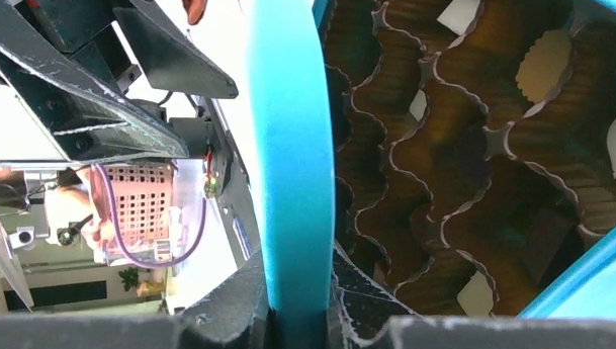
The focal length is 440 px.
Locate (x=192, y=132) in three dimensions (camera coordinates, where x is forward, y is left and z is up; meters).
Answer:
(0.621, 0.164, 0.060)

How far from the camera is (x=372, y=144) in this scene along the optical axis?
24.1 centimetres

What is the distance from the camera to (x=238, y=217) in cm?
55.1

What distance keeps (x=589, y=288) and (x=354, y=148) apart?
0.140m

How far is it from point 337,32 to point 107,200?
2.935ft

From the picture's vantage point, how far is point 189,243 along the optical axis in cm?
87.8

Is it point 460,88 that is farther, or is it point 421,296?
point 421,296

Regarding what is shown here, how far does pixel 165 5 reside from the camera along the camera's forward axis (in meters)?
0.814

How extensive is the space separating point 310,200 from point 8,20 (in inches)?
8.39

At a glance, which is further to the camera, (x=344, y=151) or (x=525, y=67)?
(x=344, y=151)

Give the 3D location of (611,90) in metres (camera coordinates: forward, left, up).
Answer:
(0.147, -0.102, 0.028)

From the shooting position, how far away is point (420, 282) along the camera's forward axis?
0.202 metres

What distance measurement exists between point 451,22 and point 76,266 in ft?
20.742

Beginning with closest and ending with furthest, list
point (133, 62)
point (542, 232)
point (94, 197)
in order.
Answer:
point (542, 232) → point (133, 62) → point (94, 197)

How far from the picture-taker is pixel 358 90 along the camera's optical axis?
0.226 meters

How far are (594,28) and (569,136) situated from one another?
0.039 metres

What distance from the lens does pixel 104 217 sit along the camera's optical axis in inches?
39.46

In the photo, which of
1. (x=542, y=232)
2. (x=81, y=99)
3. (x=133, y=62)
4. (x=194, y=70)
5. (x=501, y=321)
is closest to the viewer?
(x=501, y=321)

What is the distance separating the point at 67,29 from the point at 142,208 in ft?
2.803

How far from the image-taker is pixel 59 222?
3.260 ft

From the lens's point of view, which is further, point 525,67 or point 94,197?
point 94,197

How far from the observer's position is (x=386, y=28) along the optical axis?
0.678 feet

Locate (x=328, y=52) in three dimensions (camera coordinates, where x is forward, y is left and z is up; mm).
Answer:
(254, -12, 70)
